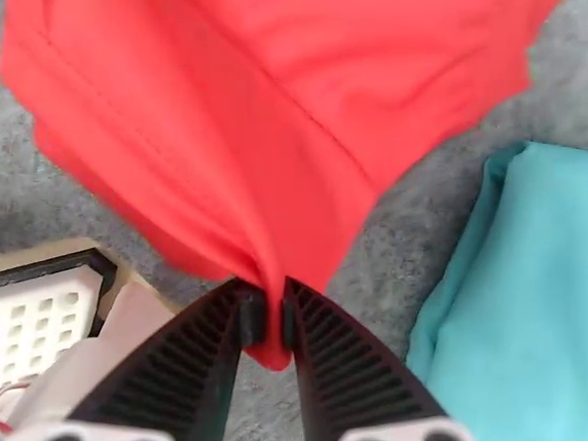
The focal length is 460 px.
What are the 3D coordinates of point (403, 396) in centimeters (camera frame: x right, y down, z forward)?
(2.1, 3.3, 8.8)

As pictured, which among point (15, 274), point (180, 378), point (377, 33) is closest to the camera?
point (180, 378)

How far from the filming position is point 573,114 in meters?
0.21

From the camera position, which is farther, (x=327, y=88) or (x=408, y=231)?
(x=408, y=231)

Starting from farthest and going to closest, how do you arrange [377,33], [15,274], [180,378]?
[15,274]
[377,33]
[180,378]

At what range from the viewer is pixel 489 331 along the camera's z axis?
0.20m

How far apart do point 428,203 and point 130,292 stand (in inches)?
5.45

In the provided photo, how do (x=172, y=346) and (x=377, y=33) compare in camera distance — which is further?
(x=377, y=33)

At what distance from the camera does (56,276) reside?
19.3cm

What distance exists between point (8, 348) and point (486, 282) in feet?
0.65

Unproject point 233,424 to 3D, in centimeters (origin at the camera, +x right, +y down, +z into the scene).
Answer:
(-3.0, 10.3, 23.7)

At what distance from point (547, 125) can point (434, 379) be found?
12.5cm

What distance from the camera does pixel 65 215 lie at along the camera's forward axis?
0.19 metres

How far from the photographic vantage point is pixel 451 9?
6.77 inches

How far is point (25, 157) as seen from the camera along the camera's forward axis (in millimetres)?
185

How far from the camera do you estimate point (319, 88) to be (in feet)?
0.58

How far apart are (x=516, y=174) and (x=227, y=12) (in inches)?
4.92

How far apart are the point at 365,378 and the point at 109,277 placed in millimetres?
146

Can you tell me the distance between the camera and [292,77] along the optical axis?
174 mm

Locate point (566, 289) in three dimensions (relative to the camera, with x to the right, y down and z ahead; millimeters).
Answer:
(110, 28, 186)

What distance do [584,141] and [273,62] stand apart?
0.486 ft

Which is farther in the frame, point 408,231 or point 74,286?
point 408,231

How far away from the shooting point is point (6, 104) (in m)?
0.18
